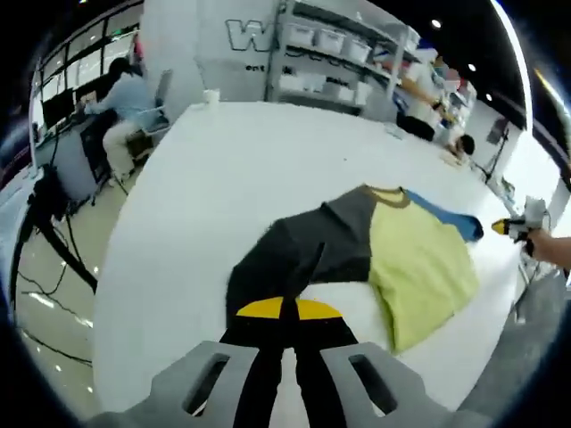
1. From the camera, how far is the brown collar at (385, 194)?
37.7 cm
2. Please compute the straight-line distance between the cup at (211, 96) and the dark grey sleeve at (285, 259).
70.9 cm
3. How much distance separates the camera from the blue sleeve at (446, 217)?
37.8 cm
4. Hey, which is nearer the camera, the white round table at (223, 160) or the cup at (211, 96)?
the white round table
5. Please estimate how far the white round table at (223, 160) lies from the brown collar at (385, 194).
35.5 cm
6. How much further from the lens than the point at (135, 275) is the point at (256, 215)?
10.9 cm
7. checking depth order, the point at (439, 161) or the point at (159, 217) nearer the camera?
the point at (159, 217)
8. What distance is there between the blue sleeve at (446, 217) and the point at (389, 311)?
36.7 cm
